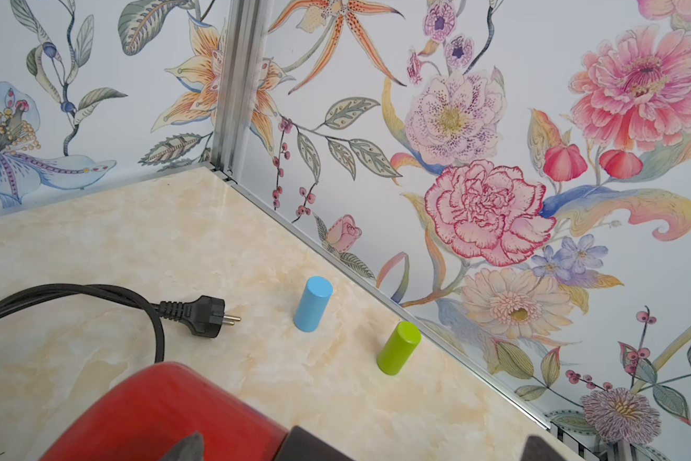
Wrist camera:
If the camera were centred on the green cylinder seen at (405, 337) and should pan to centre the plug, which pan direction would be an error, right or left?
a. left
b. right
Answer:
b
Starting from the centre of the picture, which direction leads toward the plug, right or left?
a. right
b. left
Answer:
b
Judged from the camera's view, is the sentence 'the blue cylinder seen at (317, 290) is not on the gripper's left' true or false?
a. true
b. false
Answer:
b
